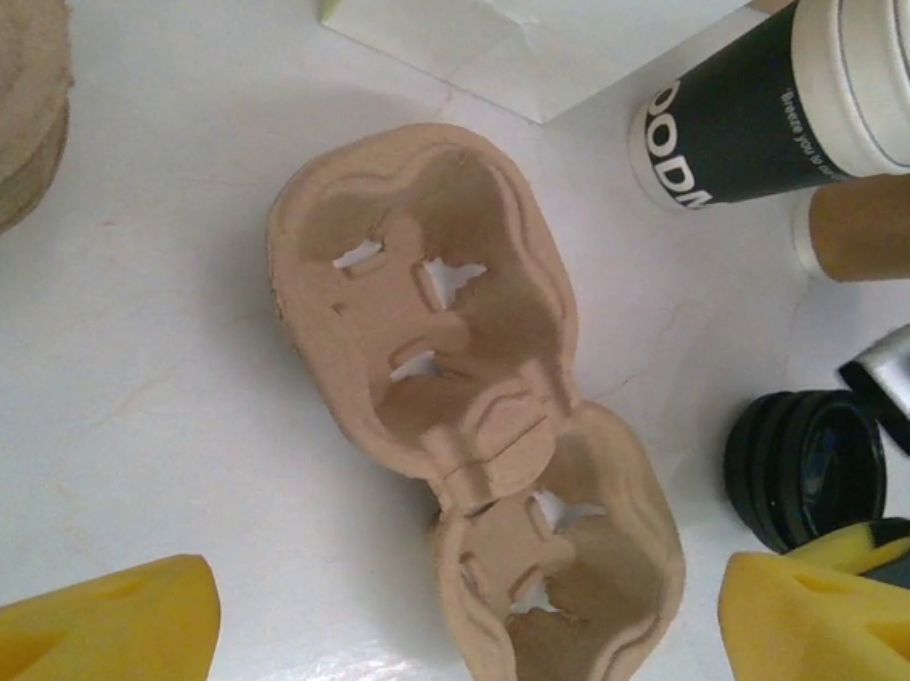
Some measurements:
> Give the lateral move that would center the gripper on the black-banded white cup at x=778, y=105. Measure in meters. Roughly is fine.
right 0.13
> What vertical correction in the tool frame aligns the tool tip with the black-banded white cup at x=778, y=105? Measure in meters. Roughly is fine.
up 0.05
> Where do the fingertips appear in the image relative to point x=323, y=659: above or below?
above
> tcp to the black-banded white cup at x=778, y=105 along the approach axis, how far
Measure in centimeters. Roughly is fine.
20
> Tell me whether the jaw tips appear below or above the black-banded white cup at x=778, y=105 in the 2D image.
below
